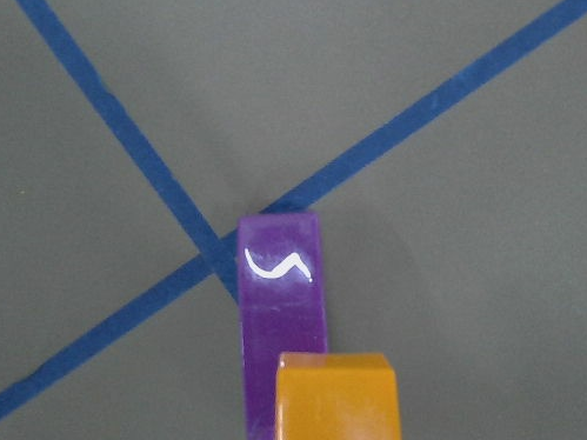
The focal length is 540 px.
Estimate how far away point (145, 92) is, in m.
0.23
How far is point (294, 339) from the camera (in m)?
0.19
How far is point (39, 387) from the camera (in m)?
0.23
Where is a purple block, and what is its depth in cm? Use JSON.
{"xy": [280, 264], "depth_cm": 19.6}
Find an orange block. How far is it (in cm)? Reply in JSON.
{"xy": [338, 407], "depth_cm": 14.0}
